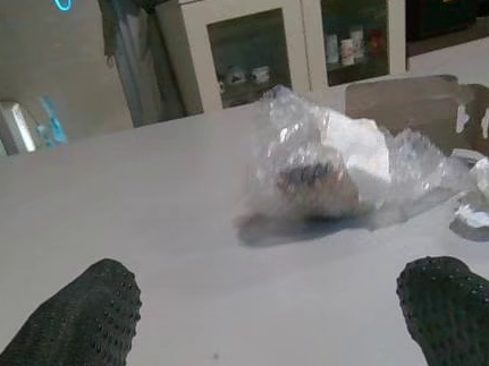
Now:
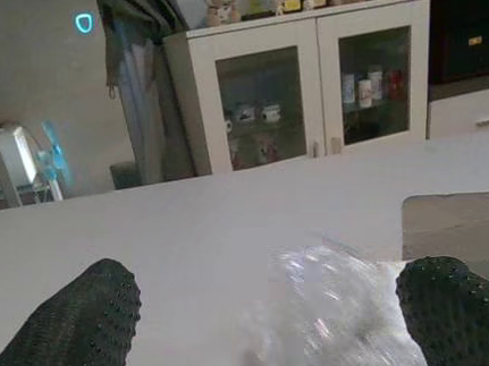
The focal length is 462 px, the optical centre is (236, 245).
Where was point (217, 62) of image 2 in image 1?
[208, 26]
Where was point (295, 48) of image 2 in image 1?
[280, 10]
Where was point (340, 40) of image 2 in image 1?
[322, 0]
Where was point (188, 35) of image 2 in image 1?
[180, 1]
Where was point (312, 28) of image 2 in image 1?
out of view
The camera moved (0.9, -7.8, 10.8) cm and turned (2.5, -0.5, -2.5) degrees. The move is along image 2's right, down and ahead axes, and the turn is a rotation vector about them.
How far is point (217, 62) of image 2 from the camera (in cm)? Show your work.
Same point in image 1: (208, 26)
Lens distortion: small
Without the rotation = (208, 26) rotated by (-2.5, 0.5, 2.5) degrees = (222, 49)
Shift in y = 49 - 62 = -13 px
Pixels from centre = 49 - 245 = -196 px
Depth = (focal length * move down - pixels from centre * move ahead) / shift = (462 * (-7.8) - (-196) * 10.8) / (-13) = (-3603.6 - (-2116.8)) / (-13) = -1486.8 / (-13) = 114.4 cm
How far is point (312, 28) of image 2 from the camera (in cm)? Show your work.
Same point in image 1: out of view, so can't triangulate
Estimated depth ~ 115.3 cm
